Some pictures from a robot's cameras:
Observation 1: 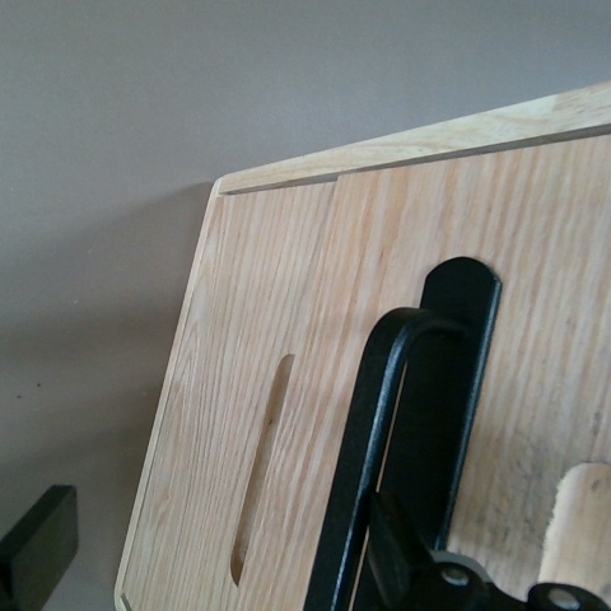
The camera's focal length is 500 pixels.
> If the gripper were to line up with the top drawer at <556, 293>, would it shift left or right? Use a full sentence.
With the gripper as reference, the top drawer at <556, 293> sits to the right.
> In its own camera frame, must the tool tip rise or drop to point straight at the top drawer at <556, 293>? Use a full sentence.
For pointing at the top drawer at <556, 293>, the required shift in the wrist image is up.
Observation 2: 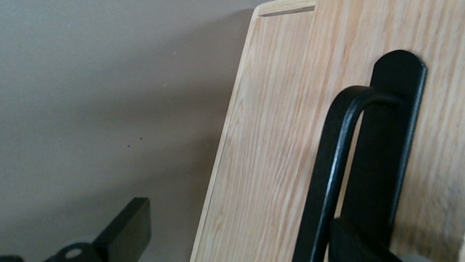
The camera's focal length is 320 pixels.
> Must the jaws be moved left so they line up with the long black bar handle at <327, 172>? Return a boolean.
False
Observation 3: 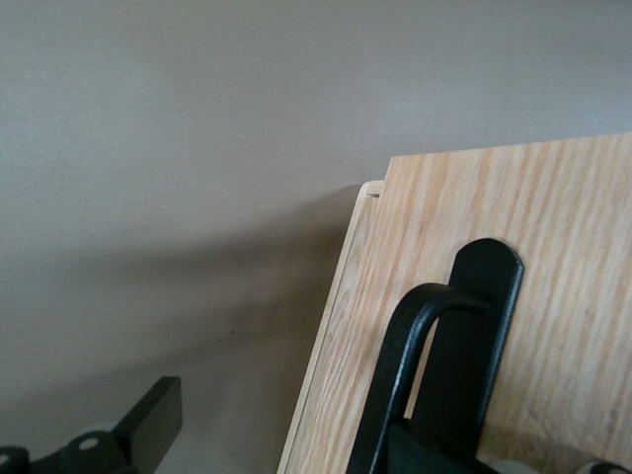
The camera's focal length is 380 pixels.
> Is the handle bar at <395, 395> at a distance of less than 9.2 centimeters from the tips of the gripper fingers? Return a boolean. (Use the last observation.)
True
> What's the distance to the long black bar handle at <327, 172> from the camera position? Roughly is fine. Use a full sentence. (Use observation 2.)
In camera coordinates, the long black bar handle at <327, 172> has a depth of 13 centimeters.
